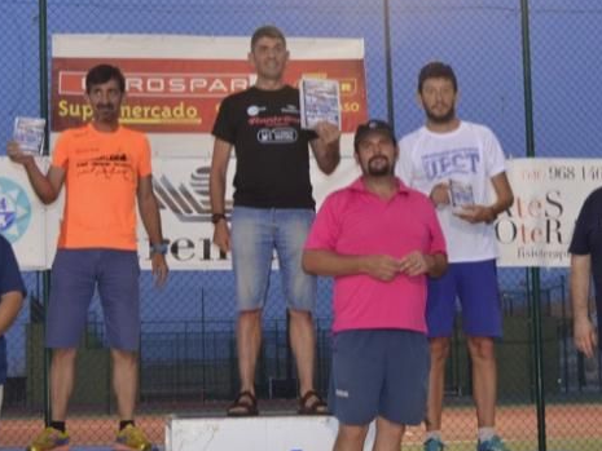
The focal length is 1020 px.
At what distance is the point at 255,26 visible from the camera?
7.85 m

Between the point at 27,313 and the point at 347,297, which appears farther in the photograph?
the point at 27,313

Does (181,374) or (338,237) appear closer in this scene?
(338,237)

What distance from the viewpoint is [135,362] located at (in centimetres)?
586

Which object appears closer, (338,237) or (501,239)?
(338,237)

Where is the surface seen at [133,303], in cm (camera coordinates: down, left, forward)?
(45, 96, 583)

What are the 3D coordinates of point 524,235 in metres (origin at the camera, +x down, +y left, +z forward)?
(0.08, -1.64, 7.56)

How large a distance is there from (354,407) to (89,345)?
16.5m

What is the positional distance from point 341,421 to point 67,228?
1924 millimetres

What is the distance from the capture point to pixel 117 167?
19.2 feet

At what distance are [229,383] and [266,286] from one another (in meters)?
17.0

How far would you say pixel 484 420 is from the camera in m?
5.94

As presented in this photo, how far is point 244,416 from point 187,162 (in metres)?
2.32

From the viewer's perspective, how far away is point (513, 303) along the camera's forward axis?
23.3 metres

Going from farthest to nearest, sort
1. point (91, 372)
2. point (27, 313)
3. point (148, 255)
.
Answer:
point (91, 372), point (27, 313), point (148, 255)

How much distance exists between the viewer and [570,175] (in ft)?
25.1

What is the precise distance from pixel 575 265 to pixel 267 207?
186 centimetres

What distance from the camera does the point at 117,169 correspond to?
231 inches

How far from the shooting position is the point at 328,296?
8248mm

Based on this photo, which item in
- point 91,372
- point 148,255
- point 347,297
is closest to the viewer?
point 347,297

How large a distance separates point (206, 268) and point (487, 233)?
84.0 inches

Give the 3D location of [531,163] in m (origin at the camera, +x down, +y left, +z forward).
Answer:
(-0.45, -1.68, 7.55)

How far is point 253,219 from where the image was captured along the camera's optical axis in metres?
5.77
